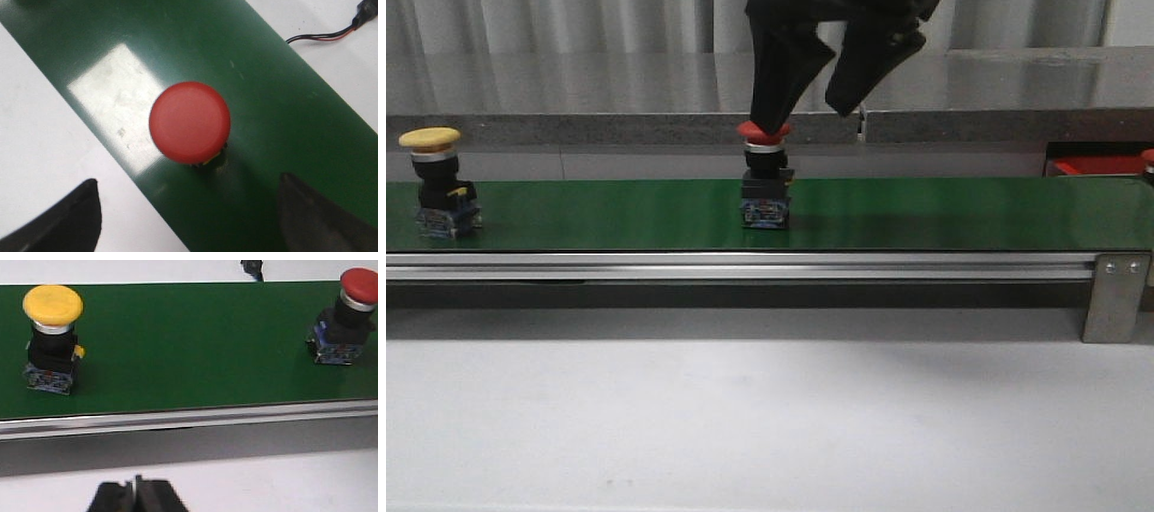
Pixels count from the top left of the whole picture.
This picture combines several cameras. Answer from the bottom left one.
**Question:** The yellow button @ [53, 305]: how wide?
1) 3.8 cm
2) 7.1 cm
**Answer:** 1) 3.8 cm

